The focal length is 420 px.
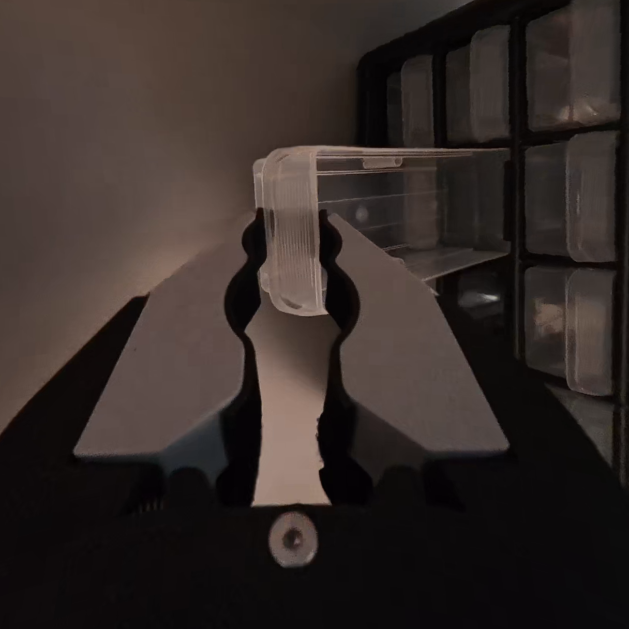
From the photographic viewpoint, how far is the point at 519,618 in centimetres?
5.0

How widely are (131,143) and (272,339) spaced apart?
0.460 feet

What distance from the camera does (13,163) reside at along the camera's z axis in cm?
17.0

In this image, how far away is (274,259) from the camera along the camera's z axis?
135mm

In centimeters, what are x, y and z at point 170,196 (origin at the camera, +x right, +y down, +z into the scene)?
(-7.7, -6.5, 21.2)

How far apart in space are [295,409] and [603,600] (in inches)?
9.42

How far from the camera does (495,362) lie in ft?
0.268

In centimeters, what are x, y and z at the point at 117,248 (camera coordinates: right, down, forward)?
(-10.0, -3.5, 20.3)

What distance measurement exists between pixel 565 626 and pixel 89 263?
20.8 centimetres

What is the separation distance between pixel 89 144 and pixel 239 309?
14.6 centimetres

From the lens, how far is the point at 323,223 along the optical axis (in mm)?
122

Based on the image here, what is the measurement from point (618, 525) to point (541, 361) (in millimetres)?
173

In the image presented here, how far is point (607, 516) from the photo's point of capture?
6.3 cm

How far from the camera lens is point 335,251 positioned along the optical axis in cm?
11.2

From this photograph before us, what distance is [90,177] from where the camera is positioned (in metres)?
0.189

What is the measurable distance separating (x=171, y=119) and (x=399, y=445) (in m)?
0.203

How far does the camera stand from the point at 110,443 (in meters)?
0.068

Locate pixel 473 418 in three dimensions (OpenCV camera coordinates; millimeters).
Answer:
(26, 16, 73)
